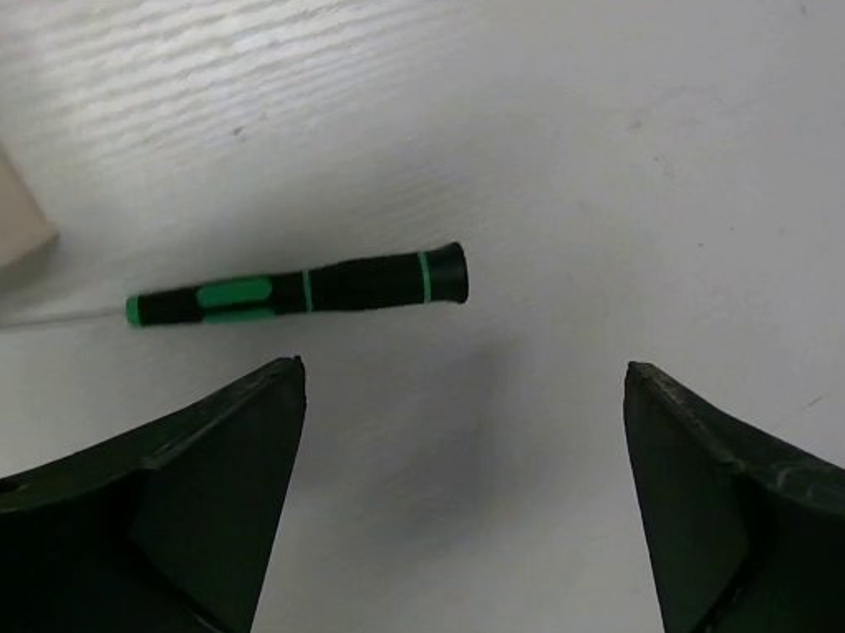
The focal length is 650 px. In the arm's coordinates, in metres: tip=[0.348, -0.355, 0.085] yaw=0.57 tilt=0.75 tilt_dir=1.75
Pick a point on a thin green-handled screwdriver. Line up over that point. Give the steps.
Thin green-handled screwdriver: pixel (418, 279)
Going straight down, the gripper lands at: (398, 312)
Error right in the picture ≈ 0.004 m
Error up in the picture ≈ 0.013 m
Picture right, in the arm's axes = (cos(yaw), sin(yaw)) = (cos(0.57), sin(0.57)) = (0.842, 0.540)
Picture up, in the arm's axes = (-sin(yaw), cos(yaw)) = (-0.540, 0.842)
Move = error right * picture right + error up * picture up = 0.004 * (0.842, 0.540) + 0.013 * (-0.540, 0.842) = (-0.004, 0.013) m
Goal = tip + move = (0.348, -0.355) + (-0.004, 0.013) = (0.344, -0.342) m
Distance to move = sqrt((-0.004)^2 + 0.013^2) = 0.014 m
Lined up already (within 0.02 m)? 0.014 < 0.02, so yes
